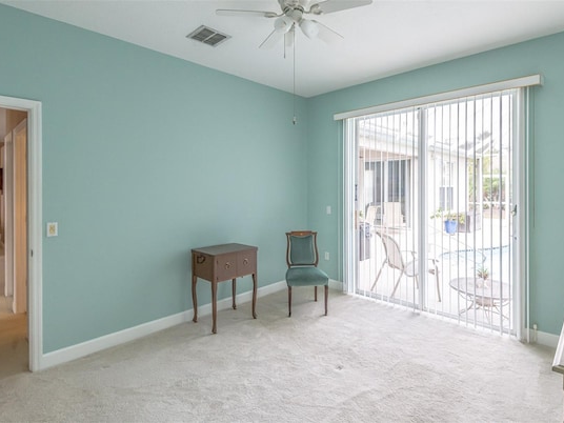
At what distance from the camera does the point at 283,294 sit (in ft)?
15.1

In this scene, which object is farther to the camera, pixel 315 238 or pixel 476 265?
pixel 315 238

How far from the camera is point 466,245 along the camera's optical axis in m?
3.43

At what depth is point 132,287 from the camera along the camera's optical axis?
3.25m

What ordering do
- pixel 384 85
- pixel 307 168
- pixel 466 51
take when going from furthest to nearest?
pixel 307 168 > pixel 384 85 > pixel 466 51

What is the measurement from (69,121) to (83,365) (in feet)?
6.64

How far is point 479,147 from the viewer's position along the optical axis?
330 cm

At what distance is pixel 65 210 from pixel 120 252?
59 centimetres

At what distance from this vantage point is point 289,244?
425cm

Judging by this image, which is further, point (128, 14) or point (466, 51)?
point (466, 51)

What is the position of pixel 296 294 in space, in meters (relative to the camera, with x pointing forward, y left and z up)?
(4.57, -0.20, -1.13)

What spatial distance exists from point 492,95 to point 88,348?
4414 millimetres

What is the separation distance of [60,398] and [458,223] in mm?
3759

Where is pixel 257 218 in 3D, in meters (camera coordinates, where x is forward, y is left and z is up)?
(4.42, 0.32, -0.09)

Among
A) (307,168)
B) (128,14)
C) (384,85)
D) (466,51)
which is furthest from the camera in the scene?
(307,168)

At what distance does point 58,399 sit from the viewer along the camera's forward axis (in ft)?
7.59

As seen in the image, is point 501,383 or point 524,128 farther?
point 524,128

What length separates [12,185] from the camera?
3892mm

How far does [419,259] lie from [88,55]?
390cm

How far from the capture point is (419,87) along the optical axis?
377cm

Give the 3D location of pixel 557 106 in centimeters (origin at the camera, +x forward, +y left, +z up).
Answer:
(290, -241, 92)

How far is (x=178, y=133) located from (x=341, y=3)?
2.12 metres

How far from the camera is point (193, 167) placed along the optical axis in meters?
3.71
